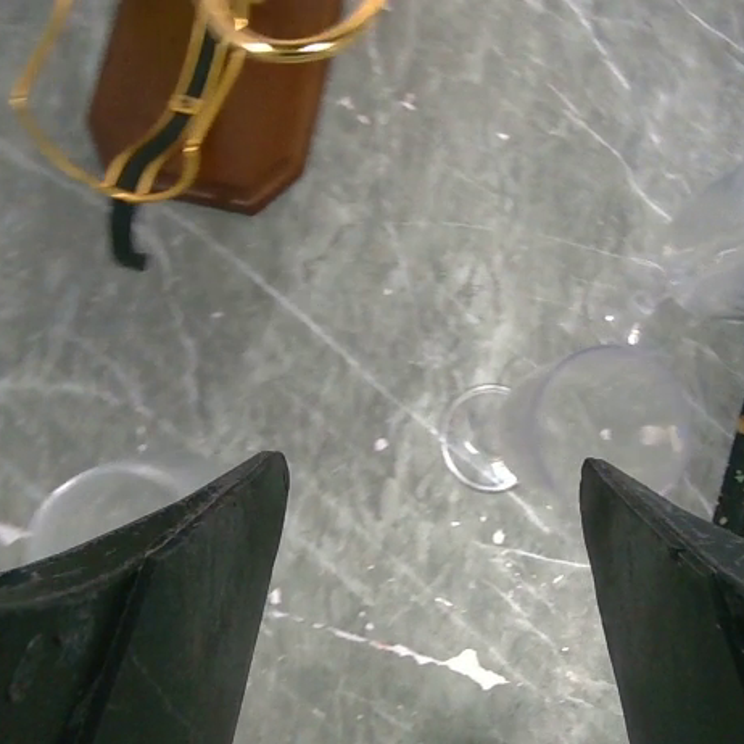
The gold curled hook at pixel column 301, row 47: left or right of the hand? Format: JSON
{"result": "left"}

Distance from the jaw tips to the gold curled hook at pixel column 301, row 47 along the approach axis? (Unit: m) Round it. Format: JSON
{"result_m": 0.06}

